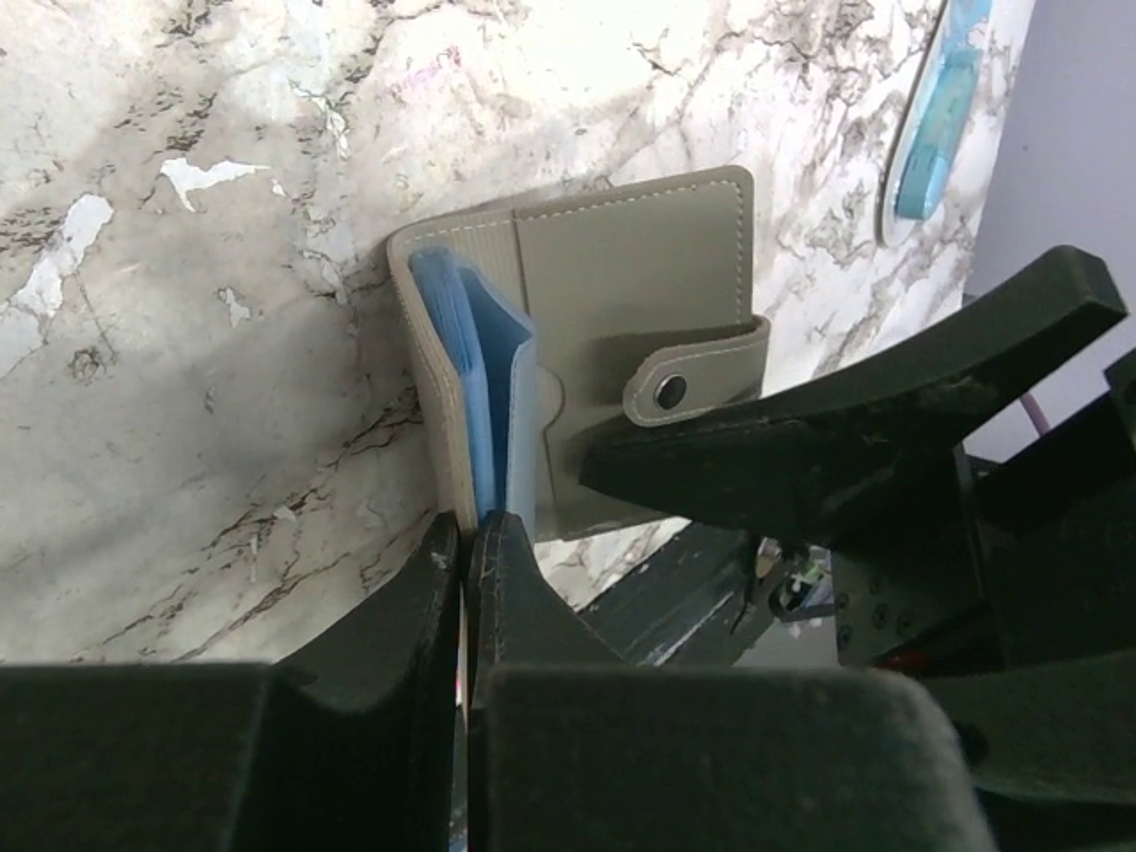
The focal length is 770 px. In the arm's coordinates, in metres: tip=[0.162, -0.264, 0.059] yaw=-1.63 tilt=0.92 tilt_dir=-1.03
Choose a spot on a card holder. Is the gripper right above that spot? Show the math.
Card holder: at (616, 265)
Going straight down, the gripper lands at: (317, 454)
Offset right in the picture ≈ 0.064 m
Offset up in the picture ≈ 0.040 m
Picture right, in the arm's axes = (cos(yaw), sin(yaw)) = (cos(-1.63), sin(-1.63)) = (-0.059, -0.998)
Picture up, in the arm's axes = (-sin(yaw), cos(yaw)) = (0.998, -0.059)
Move = offset right × picture right + offset up × picture up = 0.064 × (-0.059, -0.998) + 0.040 × (0.998, -0.059) = (0.036, -0.066) m
Target = tip + move = (0.162, -0.264) + (0.036, -0.066) = (0.198, -0.330) m
Distance to move = √(0.036² + (-0.066)²) = 0.075 m
Lined up (within 0.02 m)? 0.075 ≥ 0.02, so no
